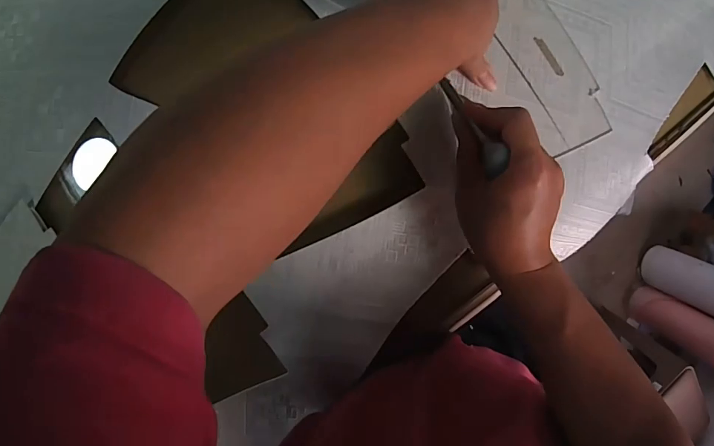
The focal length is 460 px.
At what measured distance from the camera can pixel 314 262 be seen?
376 mm

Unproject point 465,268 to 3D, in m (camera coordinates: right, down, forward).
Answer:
(0.108, 0.044, 0.443)

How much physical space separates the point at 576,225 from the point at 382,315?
202 millimetres

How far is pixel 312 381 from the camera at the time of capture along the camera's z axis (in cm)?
36.0

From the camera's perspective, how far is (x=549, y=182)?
0.953 ft

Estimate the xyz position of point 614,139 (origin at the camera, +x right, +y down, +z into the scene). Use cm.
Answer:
(24.6, -8.9, 38.8)

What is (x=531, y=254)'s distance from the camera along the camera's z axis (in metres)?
0.31

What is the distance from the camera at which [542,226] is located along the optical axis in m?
0.31

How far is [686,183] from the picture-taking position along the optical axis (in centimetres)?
143.4

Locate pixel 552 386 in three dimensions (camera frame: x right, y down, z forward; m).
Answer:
(0.145, 0.117, 0.297)

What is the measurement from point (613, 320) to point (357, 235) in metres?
1.24

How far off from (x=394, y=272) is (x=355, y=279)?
33 mm

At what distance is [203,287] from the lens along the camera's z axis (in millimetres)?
142

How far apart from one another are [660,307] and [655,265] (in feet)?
0.59

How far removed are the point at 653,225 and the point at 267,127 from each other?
5.465 feet

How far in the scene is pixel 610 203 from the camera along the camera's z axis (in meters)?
0.39

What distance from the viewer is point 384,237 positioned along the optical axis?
1.245 feet
